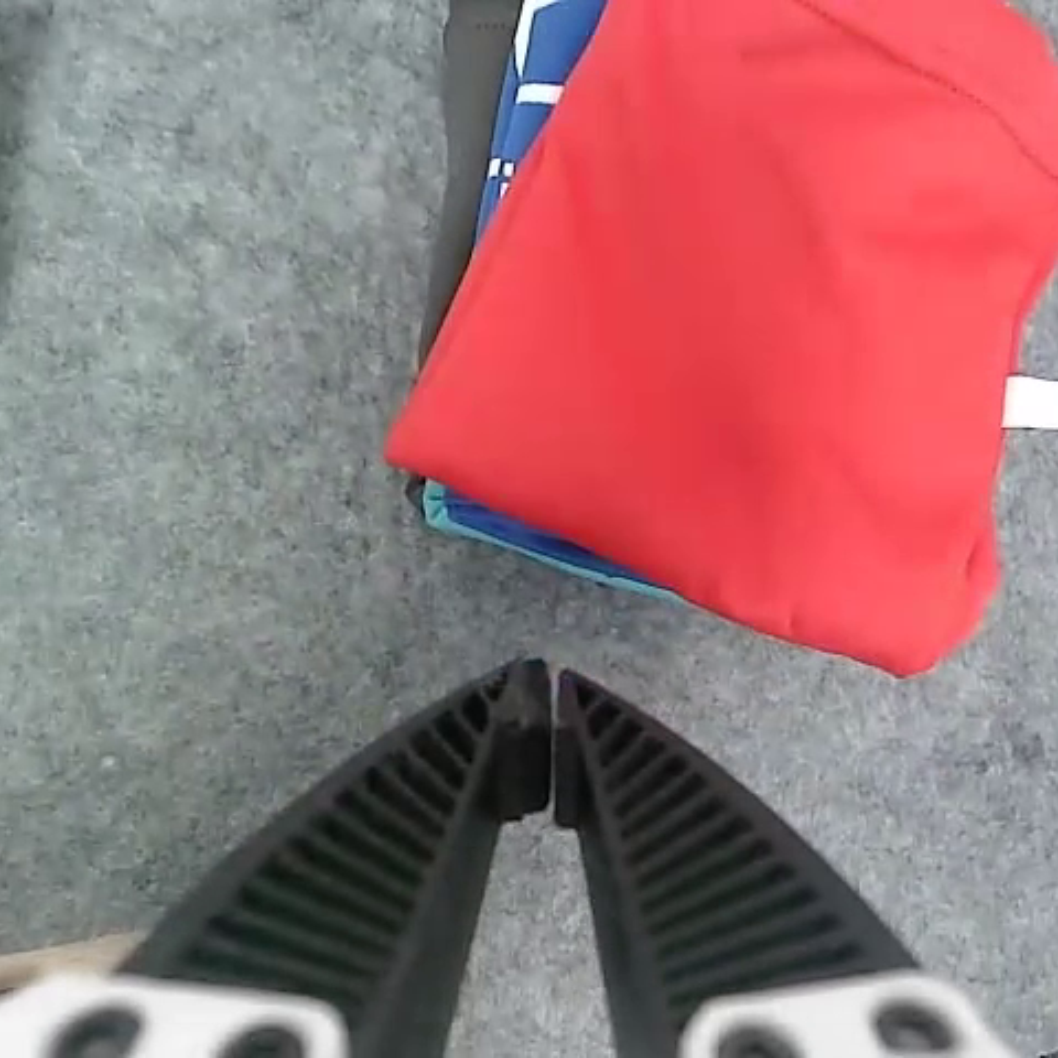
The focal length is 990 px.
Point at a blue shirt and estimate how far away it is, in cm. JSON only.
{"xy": [534, 122], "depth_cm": 25.5}
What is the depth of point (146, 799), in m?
0.252
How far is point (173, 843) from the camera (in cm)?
25.3
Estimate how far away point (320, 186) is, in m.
0.276
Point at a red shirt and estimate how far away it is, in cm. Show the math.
Location: (772, 333)
Endpoints: (483, 193), (1016, 358)
Span in pixels = sqrt((1016 - 483)^2 + (358 - 193)^2) = 558 px
True span ≈ 14.4 cm
Distance from the camera = focal length * true span / span in pixels = 990 * 14.4 / 558 = 25.5 cm
